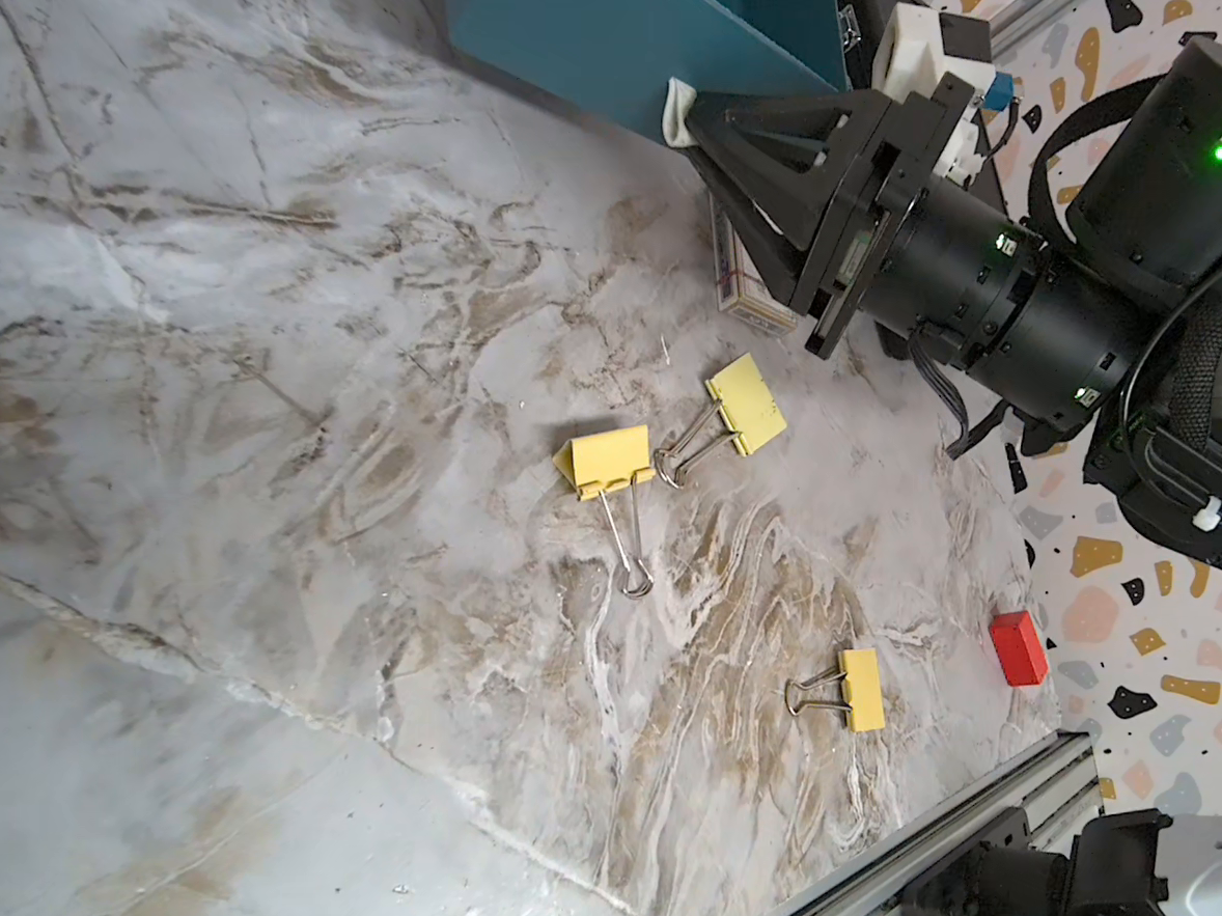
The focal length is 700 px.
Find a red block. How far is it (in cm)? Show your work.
Pixel: (1015, 639)
Opposite edges: (1006, 613), (1033, 685)
Apparent size = √((1033 - 1006)² + (685 - 613)²) = 77 px
True size ≈ 6.7 cm
Distance = focal length × true size / apparent size = 700 × 6.7 / 77 = 60.9 cm
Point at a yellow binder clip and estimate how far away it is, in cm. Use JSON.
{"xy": [862, 703], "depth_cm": 46.2}
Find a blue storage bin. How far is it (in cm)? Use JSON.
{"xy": [564, 7], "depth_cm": 26.1}
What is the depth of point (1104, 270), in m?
0.257
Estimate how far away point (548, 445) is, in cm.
33.9
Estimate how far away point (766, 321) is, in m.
0.467
